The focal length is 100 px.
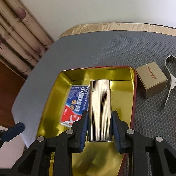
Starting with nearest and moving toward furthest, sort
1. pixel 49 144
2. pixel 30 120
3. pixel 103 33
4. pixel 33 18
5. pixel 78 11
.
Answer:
pixel 49 144 → pixel 30 120 → pixel 103 33 → pixel 78 11 → pixel 33 18

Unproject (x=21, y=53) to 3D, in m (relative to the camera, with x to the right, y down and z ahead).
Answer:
(-0.534, -0.265, 0.586)

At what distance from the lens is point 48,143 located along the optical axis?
0.068 m

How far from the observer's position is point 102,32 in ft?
1.103

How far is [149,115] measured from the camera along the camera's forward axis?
0.140 meters

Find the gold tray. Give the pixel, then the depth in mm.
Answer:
[50, 98], 208 mm

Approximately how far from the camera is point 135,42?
23.7 centimetres

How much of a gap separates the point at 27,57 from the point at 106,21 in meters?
0.630

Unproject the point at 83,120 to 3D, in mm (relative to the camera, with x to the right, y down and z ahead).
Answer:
(-6, 34, 98)

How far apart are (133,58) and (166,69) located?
8.6 cm

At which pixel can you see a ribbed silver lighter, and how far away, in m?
[100,107], 0.110 m

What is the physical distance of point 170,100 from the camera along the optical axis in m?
0.130

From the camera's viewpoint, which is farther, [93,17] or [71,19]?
[71,19]

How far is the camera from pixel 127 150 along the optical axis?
61mm

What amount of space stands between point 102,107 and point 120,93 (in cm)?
8.4

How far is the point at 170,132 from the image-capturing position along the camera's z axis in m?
0.105

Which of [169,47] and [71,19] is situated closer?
[169,47]

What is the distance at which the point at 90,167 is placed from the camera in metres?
0.139

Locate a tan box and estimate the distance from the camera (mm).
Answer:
(151,79), 126 mm

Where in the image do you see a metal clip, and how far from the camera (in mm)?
[175,82], 121 mm

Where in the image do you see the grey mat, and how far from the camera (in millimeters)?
[132, 47], 232 millimeters

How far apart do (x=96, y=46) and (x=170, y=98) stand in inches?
10.48
